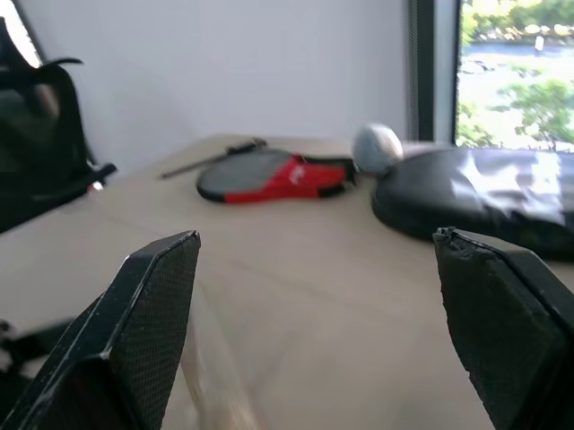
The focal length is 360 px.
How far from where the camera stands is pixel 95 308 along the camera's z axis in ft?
0.203

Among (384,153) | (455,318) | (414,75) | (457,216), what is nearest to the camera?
(455,318)

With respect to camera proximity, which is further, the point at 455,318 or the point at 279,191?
the point at 279,191

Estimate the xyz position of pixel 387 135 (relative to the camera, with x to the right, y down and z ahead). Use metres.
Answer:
(0.130, -0.098, 0.438)

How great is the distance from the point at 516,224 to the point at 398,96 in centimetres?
60.1

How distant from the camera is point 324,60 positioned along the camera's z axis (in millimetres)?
819

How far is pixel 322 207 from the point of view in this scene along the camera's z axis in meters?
0.445

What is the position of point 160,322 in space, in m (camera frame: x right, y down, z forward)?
(-0.025, 0.022, 0.071)

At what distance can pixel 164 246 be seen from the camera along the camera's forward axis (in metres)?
0.080

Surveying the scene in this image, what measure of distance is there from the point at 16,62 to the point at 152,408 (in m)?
1.171

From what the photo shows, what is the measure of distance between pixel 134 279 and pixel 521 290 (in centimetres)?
7.2

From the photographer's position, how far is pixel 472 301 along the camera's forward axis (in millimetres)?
78

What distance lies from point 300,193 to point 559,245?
0.284m

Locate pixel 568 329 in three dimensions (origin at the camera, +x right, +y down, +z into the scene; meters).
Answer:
(0.046, 0.019, 0.056)

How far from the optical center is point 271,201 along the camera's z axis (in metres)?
0.489

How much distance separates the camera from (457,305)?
8.5 centimetres

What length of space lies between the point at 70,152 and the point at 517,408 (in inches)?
43.27

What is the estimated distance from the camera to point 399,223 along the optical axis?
0.361 metres

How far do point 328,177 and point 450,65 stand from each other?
74.7cm

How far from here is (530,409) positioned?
0.200 feet

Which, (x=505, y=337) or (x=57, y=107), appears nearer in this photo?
(x=505, y=337)

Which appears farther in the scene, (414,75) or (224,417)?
(414,75)

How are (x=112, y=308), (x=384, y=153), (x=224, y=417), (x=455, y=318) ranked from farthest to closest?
1. (x=384, y=153)
2. (x=224, y=417)
3. (x=455, y=318)
4. (x=112, y=308)
